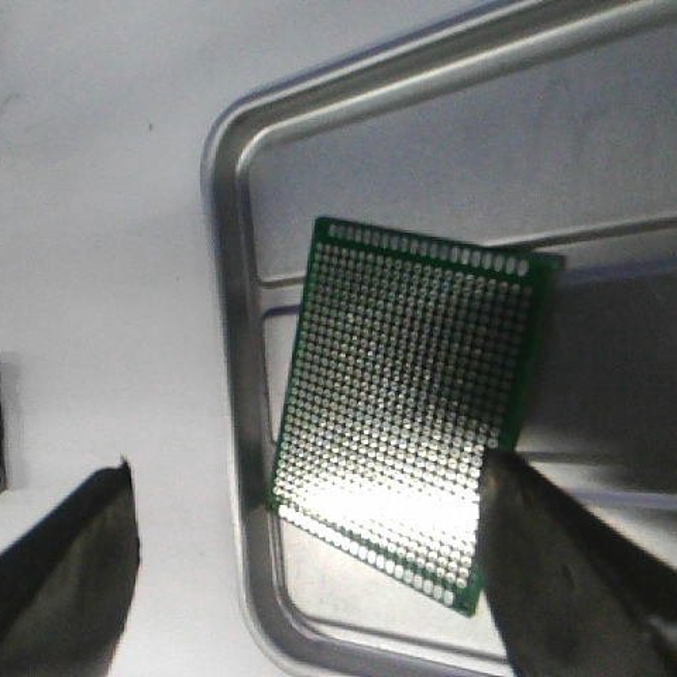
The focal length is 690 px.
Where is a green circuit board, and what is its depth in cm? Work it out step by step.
Location: (419, 327)
Edges: (360, 558), (439, 238)
Span in pixels = sqrt((439 - 360)**2 + (558 - 238)**2) = 330 px
Actual span ~ 7.9 cm
Depth = focal length * actual span / span in pixels = 690 * 7.9 / 330 = 16.5 cm
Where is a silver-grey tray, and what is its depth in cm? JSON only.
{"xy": [570, 127], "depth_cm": 13.7}
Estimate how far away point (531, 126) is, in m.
0.142
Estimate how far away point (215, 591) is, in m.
0.206
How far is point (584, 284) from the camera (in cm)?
13.6
